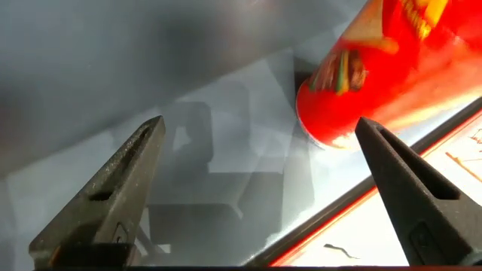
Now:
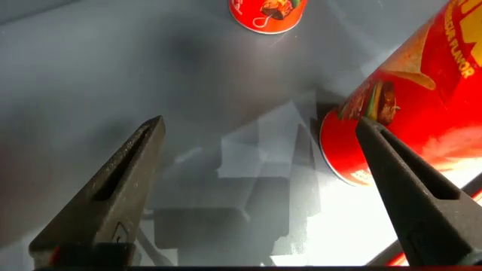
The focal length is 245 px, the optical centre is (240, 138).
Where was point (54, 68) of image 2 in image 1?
[35, 25]
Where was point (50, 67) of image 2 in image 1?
[31, 24]
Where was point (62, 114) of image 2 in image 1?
[45, 70]
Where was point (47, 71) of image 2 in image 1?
[28, 28]
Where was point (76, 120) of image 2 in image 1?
[59, 76]
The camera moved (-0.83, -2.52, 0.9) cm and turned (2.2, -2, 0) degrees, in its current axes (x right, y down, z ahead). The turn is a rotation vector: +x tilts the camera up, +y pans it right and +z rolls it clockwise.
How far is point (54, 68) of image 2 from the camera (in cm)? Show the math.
Match in image 1: (35, 25)
Lens distortion: small
With the camera's turn undone = (35, 25) rotated by (-2.2, 2, 0) degrees = (52, 39)
Shift in y = 39 - 68 = -29 px
Pixels from centre = 39 - 138 = -99 px
Depth = (focal length × move down - pixels from centre × move ahead) / shift = (245 × (-2.52) - (-99) × 0.9) / (-29) = (-617.4 - (-89.1)) / (-29) = -528.3 / (-29) = 18.2 cm
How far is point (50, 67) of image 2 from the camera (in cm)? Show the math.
Match in image 1: (31, 24)
Lens distortion: small
With the camera's turn undone = (31, 24) rotated by (-2.2, 2, 0) degrees = (49, 38)
Shift in y = 38 - 67 = -29 px
Pixels from centre = 38 - 138 = -100 px
Depth = (focal length × move down - pixels from centre × move ahead) / shift = (245 × (-2.52) - (-100) × 0.9) / (-29) = (-617.4 - (-90)) / (-29) = -527.4 / (-29) = 18.2 cm
